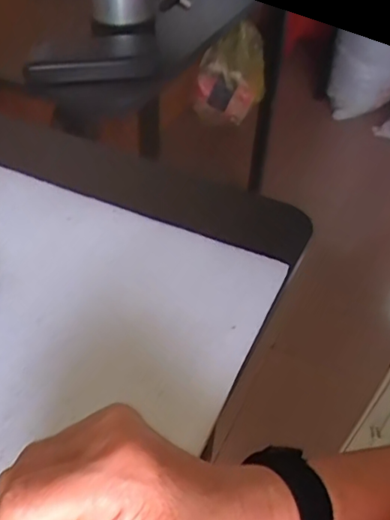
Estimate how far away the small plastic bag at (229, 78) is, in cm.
120.3
